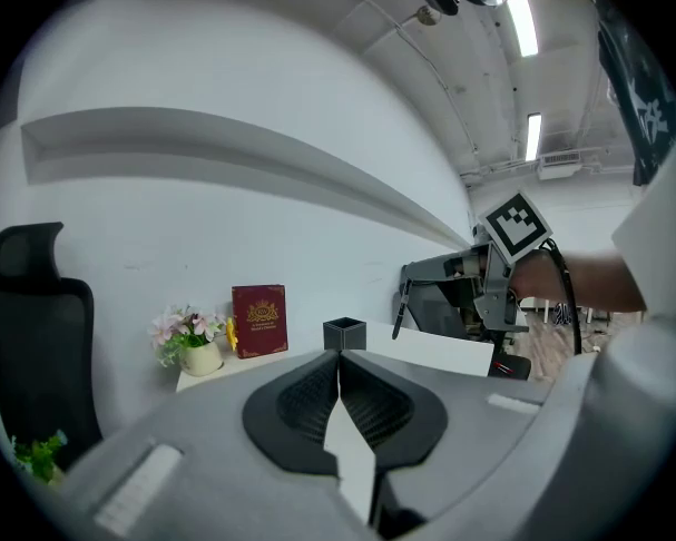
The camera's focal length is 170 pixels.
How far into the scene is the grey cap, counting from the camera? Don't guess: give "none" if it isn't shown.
none
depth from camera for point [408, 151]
In camera coordinates, point [408, 151] has a depth of 110.7 cm.
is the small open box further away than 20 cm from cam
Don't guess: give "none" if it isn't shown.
yes
